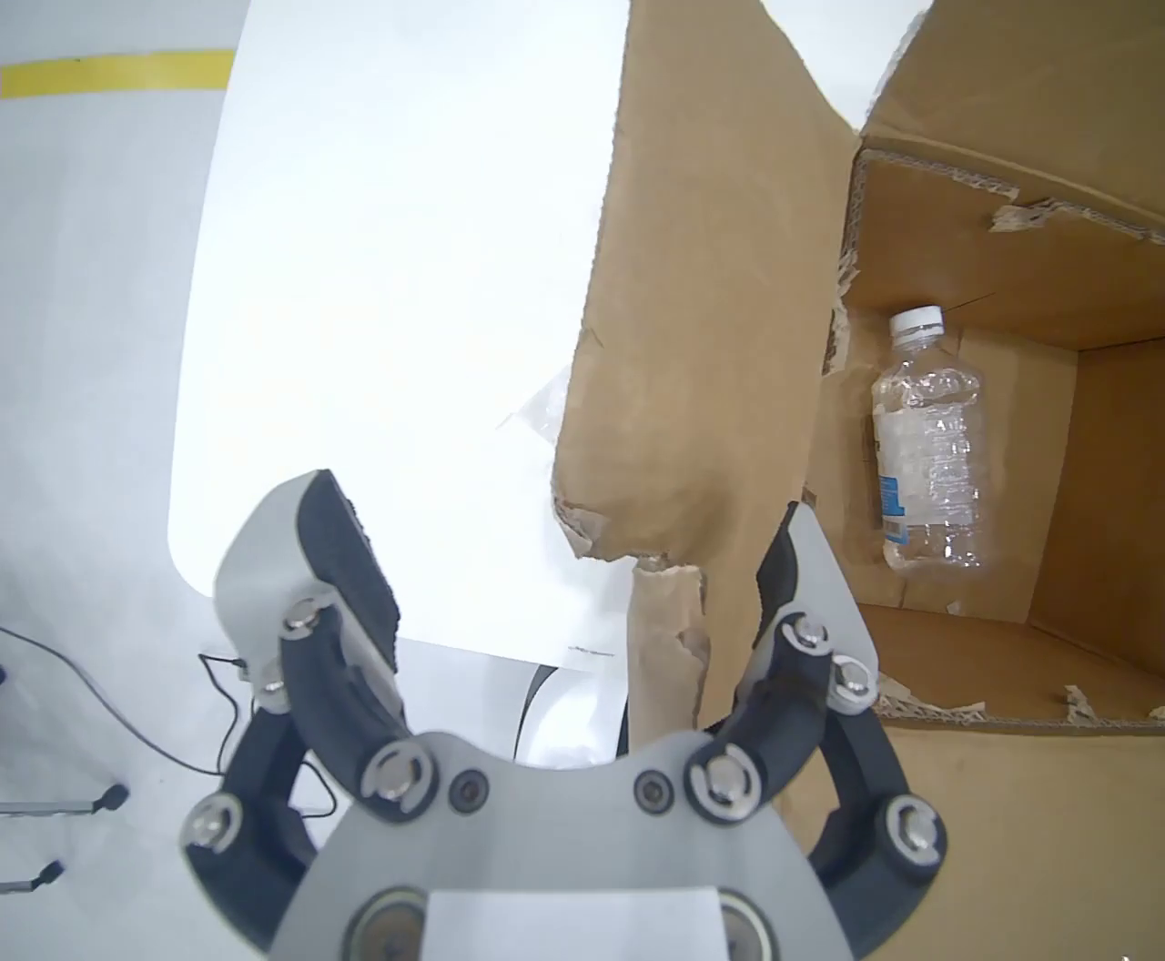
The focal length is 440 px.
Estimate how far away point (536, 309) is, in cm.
32.2
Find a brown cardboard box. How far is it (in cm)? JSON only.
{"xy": [1005, 195], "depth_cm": 16.3}
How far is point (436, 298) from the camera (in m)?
0.323
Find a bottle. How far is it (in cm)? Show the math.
Pixel: (928, 399)
Edge pixels: (876, 443), (983, 436)
Apparent size = sqrt((983 - 876)**2 + (443 - 436)**2) = 107 px
Physical size ~ 7.0 cm
Depth = focal length * physical size / apparent size = 440 * 7.0 / 107 = 28.8 cm
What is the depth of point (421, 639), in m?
0.349
